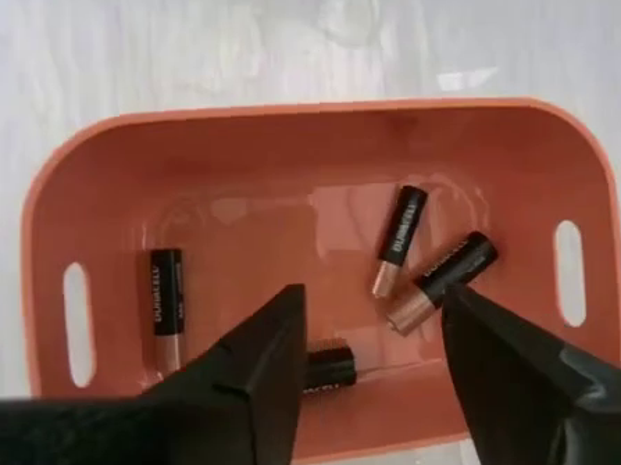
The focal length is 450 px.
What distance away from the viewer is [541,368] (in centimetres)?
6.5

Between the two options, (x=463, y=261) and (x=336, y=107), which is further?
(x=463, y=261)

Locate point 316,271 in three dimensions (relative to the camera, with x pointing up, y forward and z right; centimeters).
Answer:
(-1.4, 16.7, 0.2)

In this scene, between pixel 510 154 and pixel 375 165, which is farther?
pixel 375 165

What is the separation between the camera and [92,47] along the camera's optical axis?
16.6 cm

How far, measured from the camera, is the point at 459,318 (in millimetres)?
97

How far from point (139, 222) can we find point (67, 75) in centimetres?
6.1

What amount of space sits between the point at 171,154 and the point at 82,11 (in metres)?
0.081

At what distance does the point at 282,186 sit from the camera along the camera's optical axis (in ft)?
0.537

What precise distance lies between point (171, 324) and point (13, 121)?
90 mm

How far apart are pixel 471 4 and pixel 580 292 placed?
124 millimetres

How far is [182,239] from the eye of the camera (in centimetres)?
16.2

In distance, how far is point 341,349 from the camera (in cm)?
16.4

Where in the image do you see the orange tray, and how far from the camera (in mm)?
[50,204], 110 mm

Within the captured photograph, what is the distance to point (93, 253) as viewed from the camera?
5.18 inches

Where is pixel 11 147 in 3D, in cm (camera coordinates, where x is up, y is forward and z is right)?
(3.0, 16.4, -10.4)

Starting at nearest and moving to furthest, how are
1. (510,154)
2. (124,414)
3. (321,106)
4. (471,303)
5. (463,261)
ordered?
1. (124,414)
2. (471,303)
3. (321,106)
4. (510,154)
5. (463,261)

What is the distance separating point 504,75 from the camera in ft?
0.581
